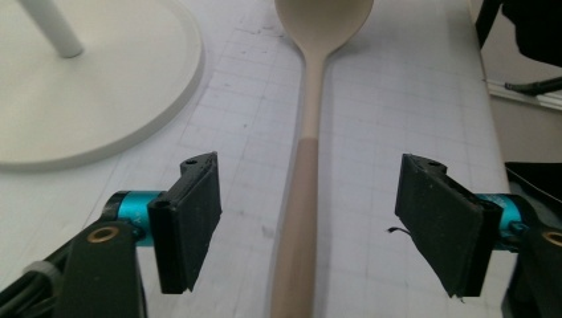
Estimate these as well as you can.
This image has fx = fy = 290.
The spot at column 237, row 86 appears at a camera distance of 0.245 m.
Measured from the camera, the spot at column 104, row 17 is 0.255 m away.
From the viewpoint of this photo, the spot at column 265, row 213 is 0.186 m away.
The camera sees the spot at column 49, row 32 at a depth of 0.212 m.
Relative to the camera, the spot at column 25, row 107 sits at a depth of 0.202 m.
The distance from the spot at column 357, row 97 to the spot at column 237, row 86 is 0.103 m.
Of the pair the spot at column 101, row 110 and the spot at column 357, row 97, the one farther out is the spot at column 357, row 97.
